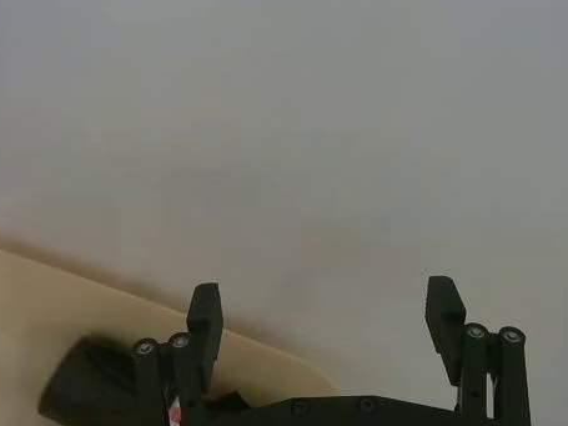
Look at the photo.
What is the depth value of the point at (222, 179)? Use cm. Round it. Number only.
23
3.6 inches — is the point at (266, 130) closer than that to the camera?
No
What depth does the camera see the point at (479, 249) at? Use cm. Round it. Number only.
23
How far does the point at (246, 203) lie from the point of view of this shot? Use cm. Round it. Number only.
23
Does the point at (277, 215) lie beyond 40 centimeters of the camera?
No
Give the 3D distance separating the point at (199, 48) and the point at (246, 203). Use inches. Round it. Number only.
3
